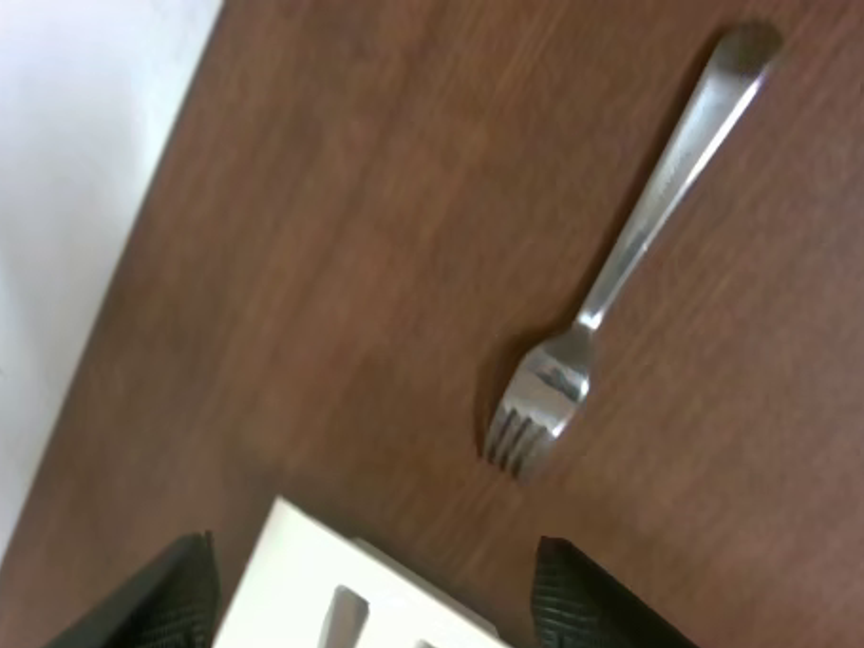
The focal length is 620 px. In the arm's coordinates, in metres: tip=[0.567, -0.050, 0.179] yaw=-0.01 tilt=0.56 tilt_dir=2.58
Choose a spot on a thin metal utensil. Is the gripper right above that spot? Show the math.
Thin metal utensil: at (549, 386)
Spot straight below the gripper: (573, 372)
Gap right in the image ≈ -0.008 m
Gap up in the image ≈ -0.006 m
Image right, in the arm's axes = (cos(yaw), sin(yaw)) = (cos(-0.01), sin(-0.01)) = (1.000, -0.010)
Image up, in the arm's axes = (-sin(yaw), cos(yaw)) = (0.010, 1.000)
Move = gap right * image right + gap up * image up = -0.008 * (1.000, -0.010) + (-0.006) * (0.010, 1.000) = (-0.008, -0.006) m
New position = tip + move = (0.567, -0.050) + (-0.008, -0.006) = (0.559, -0.056) m
Length of the move = sqrt((-0.008)^2 + (-0.006)^2) = 0.010 m
Lined up (within 0.02 m)? 0.010 < 0.02, so yes
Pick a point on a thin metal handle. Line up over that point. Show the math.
Thin metal handle: at (747, 48)
Spot straight below the gripper: (573, 372)
Gap right in the image ≈ 0.051 m
Gap up in the image ≈ 0.118 m
Image right, in the arm's axes = (cos(yaw), sin(yaw)) = (cos(-0.01), sin(-0.01)) = (1.000, -0.010)
Image up, in the arm's axes = (-sin(yaw), cos(yaw)) = (0.010, 1.000)
Move = gap right * image right + gap up * image up = 0.051 * (1.000, -0.010) + 0.118 * (0.010, 1.000) = (0.052, 0.117) m
New position = tip + move = (0.567, -0.050) + (0.052, 0.117) = (0.619, 0.067) m
Length of the move = sqrt(0.052^2 + 0.117^2) = 0.128 m
Lined up to begin with (within 0.02 m)? 0.128 >= 0.02, so no
